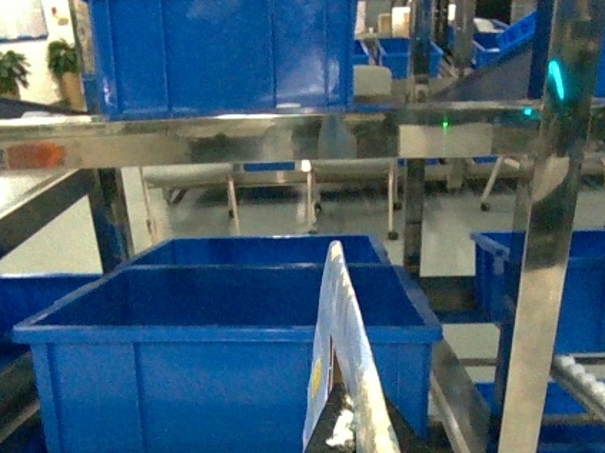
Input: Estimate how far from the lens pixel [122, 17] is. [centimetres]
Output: 73
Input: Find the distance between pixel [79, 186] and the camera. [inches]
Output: 46
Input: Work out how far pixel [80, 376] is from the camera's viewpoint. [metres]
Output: 0.63
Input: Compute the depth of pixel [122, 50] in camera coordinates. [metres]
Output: 0.74
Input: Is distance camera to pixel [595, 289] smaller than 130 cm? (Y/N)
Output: Y
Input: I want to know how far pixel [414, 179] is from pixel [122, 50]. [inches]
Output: 26
